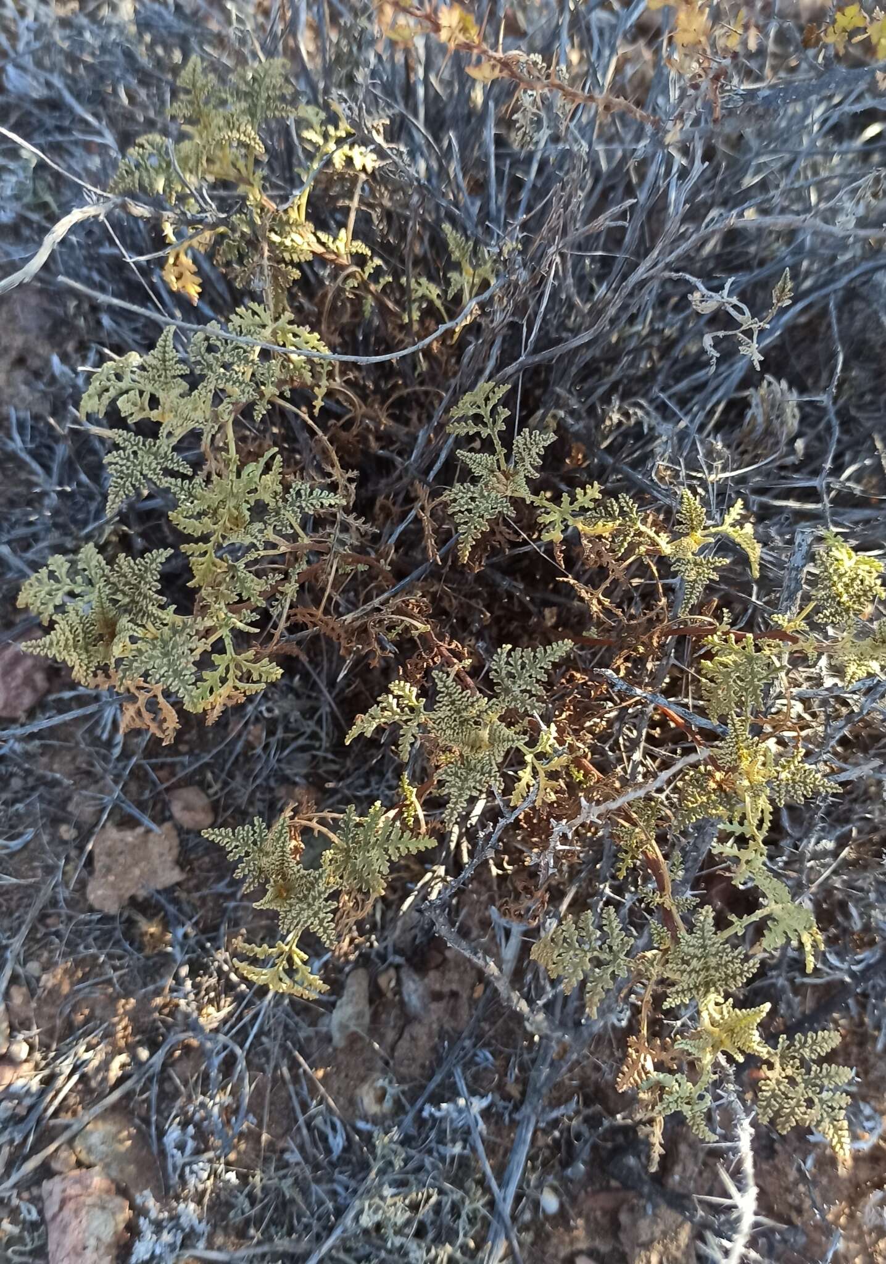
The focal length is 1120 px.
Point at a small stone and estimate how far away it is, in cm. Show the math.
Position in the image: (132, 863)
Endpoints: (86, 892), (177, 834)
Size in pixels = sqrt((177 - 86)**2 + (892 - 834)**2) = 108 px
Real size ~ 4.8 cm
Distance from the camera = focal length * real size / size in pixels = 1120 * 4.8 / 108 = 49.8 cm
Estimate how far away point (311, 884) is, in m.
0.40
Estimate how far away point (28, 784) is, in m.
0.51
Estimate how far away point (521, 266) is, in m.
0.42
